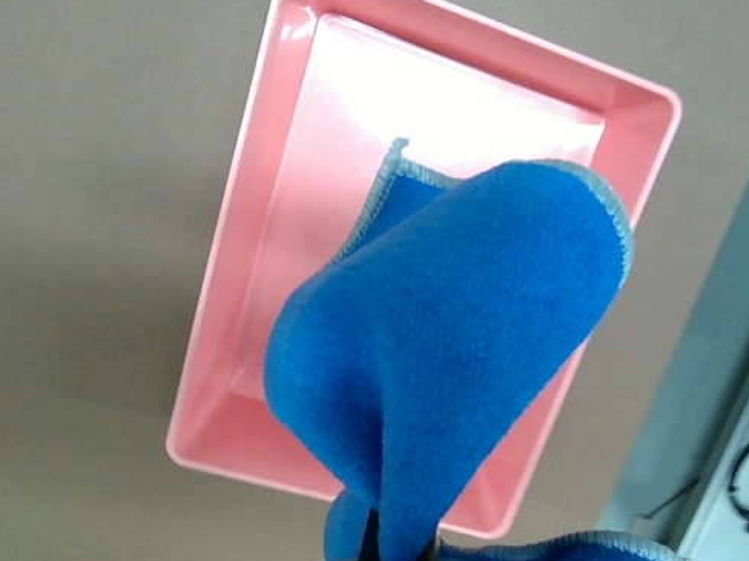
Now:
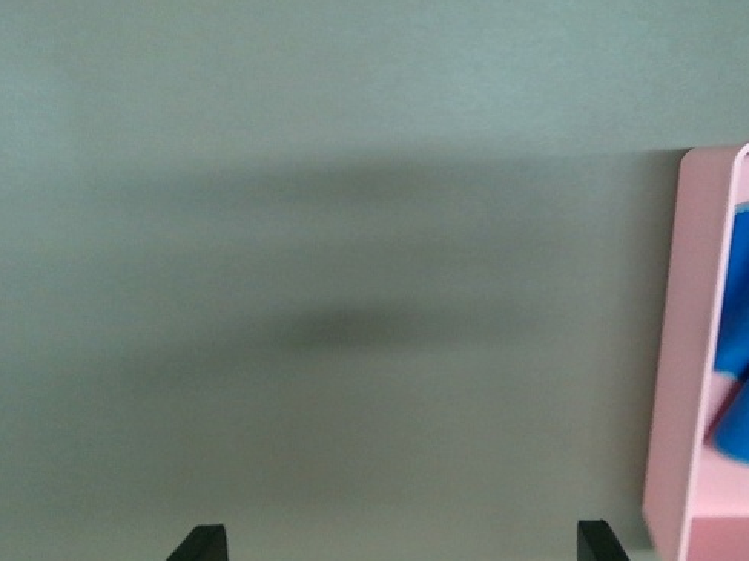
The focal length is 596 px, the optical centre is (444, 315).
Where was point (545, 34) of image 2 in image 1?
out of view
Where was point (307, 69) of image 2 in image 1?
out of view
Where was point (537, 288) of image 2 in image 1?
[148, 101]
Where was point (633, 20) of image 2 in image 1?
out of view
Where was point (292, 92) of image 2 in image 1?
out of view
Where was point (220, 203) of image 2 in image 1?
out of view
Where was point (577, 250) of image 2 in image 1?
[197, 74]
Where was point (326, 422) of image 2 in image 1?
out of view
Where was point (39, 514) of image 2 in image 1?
out of view
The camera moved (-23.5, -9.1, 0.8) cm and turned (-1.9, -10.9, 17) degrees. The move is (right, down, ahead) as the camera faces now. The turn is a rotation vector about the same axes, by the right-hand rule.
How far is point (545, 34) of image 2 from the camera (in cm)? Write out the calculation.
Same point in image 1: out of view, so can't triangulate
Estimated depth ≈ 38.6 cm
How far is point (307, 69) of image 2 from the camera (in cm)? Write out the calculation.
Same point in image 1: out of view, so can't triangulate
Estimated depth ≈ 39.4 cm
